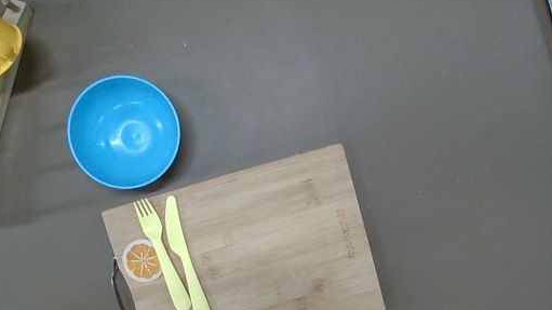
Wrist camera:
To pick up the orange @ (142, 263), how wide is it across? (in millimetres) Just the number. -> 45
Find the depth of the orange @ (142, 263). (in millimetres) Just the number. -> 547
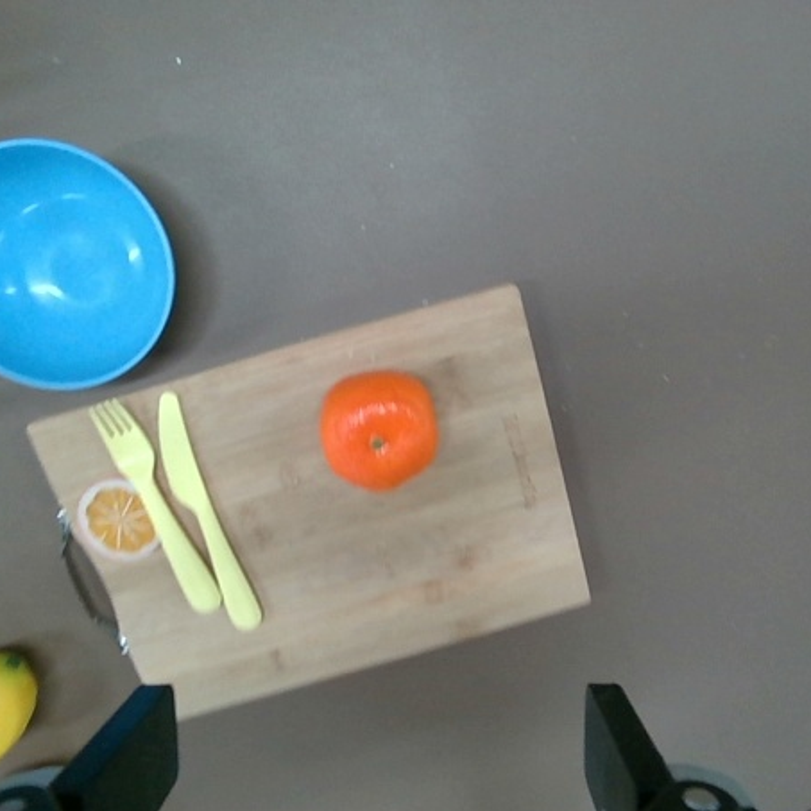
Find the depth of the orange @ (378, 416). (in millimetres) Just the number. -> 401
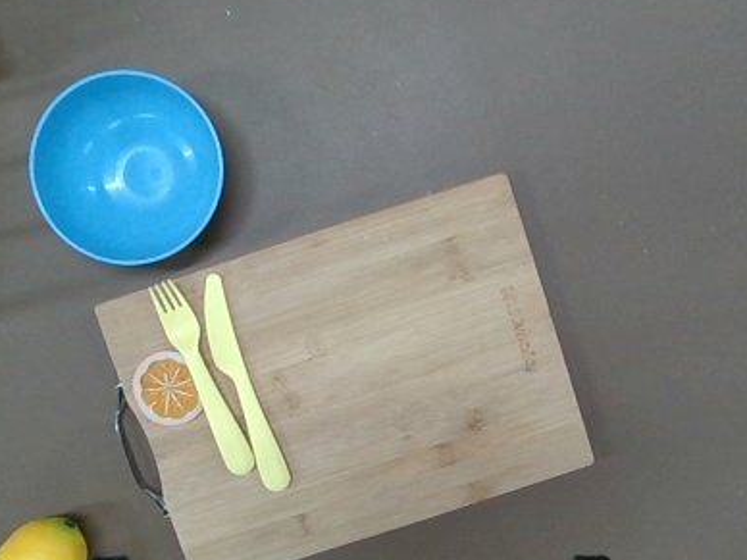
Find the depth of the orange @ (166, 393). (in millimetres) Just the number. -> 562
